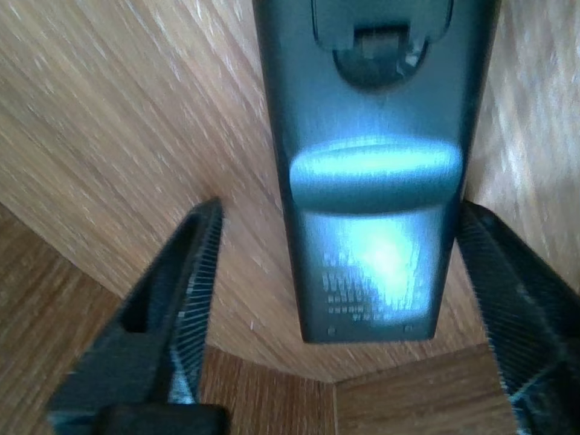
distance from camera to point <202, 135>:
0.110 meters
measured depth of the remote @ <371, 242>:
0.109 meters
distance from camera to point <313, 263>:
0.116 meters
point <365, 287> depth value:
0.120 meters
